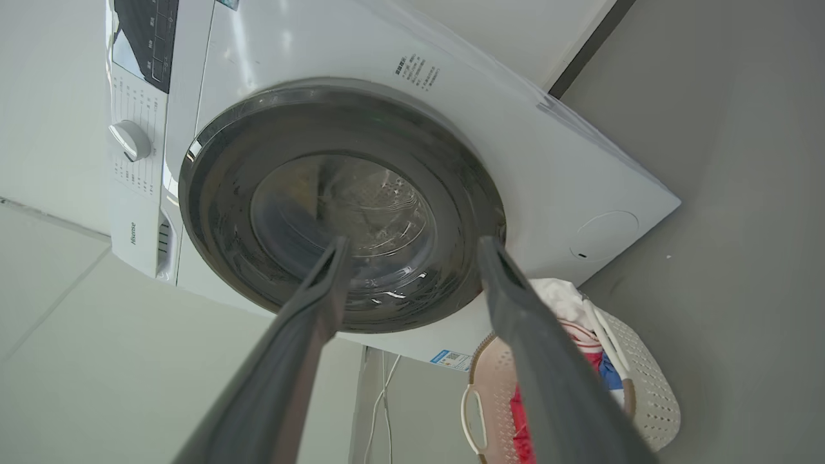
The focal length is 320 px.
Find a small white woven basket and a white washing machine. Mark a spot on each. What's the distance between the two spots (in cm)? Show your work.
Small white woven basket: pixel (651, 406), depth ≈ 36.8 cm
White washing machine: pixel (319, 121), depth ≈ 36.4 cm
Gap across the image ≈ 51.8 cm
Depth gap = 36.8 - 36.4 = 0.4 cm
Distance = √(gap across the image² + depth gap²) = √(51.8² + 0.4²) = 51.8 cm
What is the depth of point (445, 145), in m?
0.368
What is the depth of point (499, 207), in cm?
42.7
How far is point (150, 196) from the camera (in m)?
0.487
